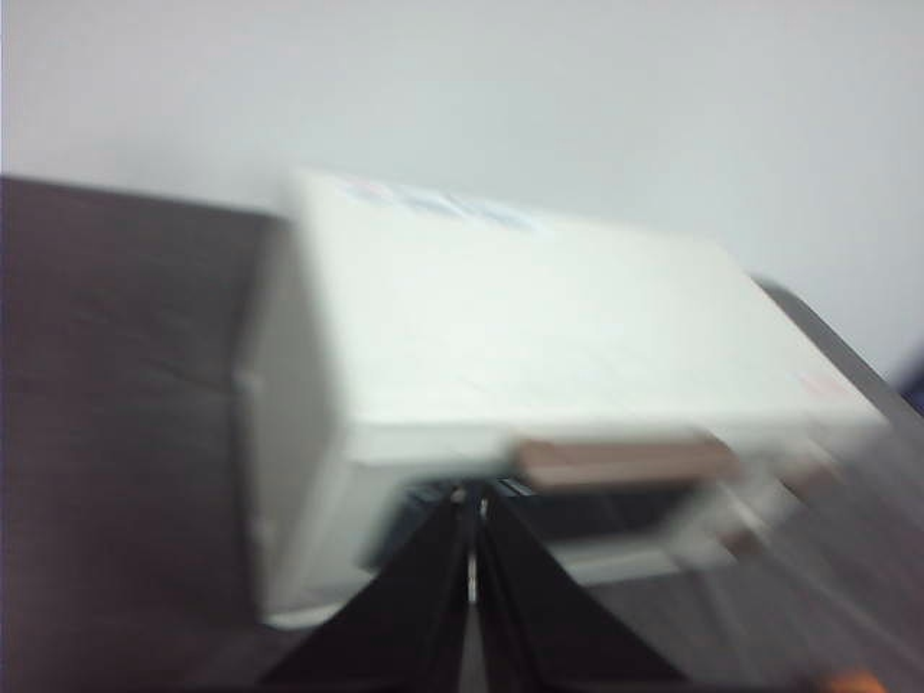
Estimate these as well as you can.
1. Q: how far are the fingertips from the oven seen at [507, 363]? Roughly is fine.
Roughly 0.21 m.
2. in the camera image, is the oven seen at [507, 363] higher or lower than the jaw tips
Higher.
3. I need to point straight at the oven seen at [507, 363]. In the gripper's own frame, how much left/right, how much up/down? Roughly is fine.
Right: 0.02 m, down: 0.05 m.
